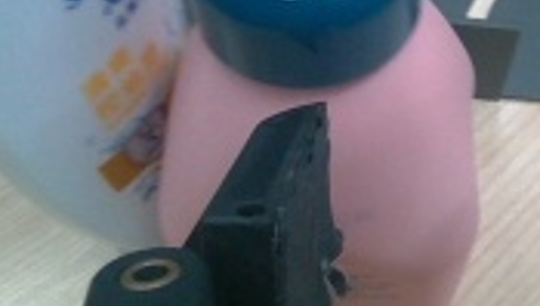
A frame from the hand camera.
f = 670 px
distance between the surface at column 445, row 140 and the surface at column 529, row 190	91 millimetres
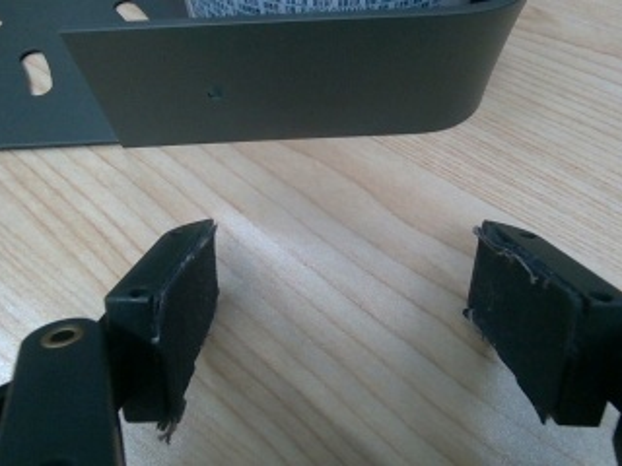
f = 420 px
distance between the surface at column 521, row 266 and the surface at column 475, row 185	57 millimetres
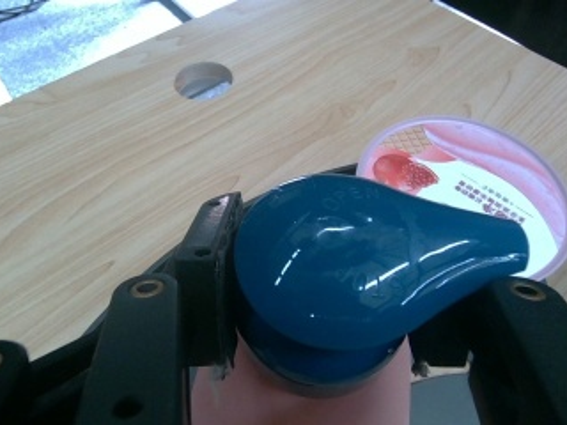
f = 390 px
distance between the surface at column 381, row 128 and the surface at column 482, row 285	238 millimetres
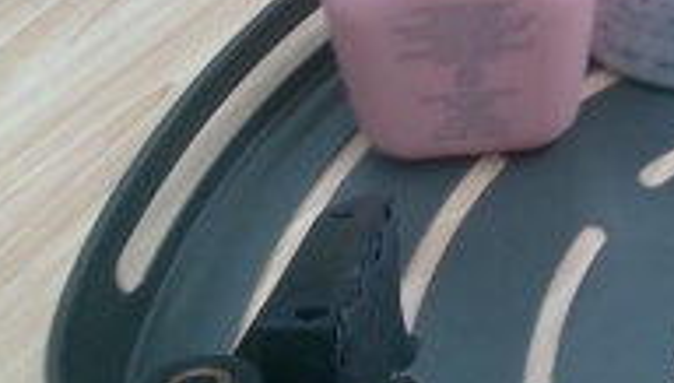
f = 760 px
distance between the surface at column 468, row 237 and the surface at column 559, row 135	42 millimetres
